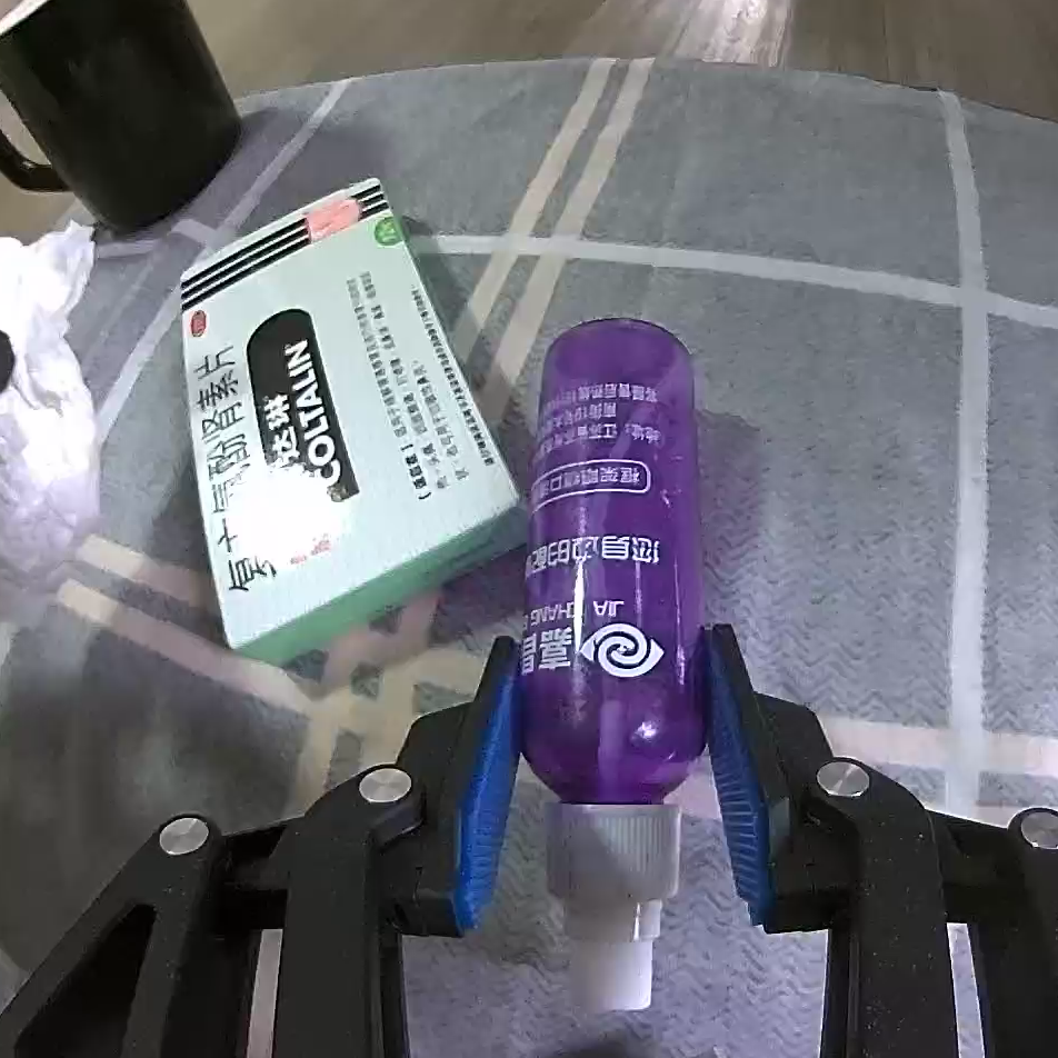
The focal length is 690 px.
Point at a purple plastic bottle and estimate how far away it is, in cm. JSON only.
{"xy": [612, 576], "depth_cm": 10.9}
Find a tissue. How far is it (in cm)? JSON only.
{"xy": [45, 510], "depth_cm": 11.1}
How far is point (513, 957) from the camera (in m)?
0.105
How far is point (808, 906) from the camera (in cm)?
6.6
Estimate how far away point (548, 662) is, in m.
0.105
